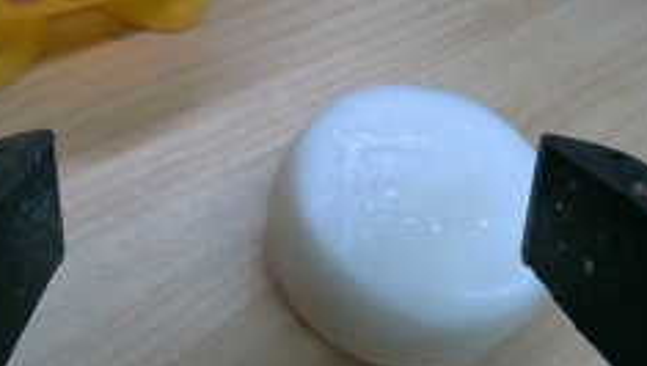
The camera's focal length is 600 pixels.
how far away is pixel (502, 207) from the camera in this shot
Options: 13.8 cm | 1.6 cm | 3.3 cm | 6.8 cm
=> 13.8 cm
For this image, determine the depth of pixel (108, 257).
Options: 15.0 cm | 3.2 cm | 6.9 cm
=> 15.0 cm
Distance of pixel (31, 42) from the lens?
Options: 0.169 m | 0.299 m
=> 0.169 m
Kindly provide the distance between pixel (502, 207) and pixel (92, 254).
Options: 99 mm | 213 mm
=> 99 mm
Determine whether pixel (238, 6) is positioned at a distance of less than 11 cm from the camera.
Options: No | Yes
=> No
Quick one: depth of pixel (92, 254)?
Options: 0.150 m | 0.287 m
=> 0.150 m
